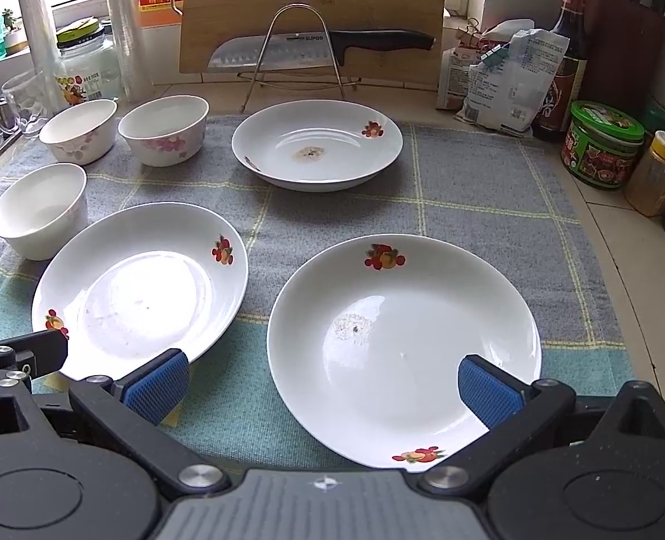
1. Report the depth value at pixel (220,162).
It's about 0.44 m away.
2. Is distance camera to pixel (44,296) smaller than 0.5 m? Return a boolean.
true
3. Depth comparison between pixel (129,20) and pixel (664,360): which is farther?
Looks like pixel (129,20).
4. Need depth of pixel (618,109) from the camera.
It's 0.45 m away.
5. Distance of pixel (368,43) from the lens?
0.46 m.
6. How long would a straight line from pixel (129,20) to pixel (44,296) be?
Roughly 0.45 m in a straight line.
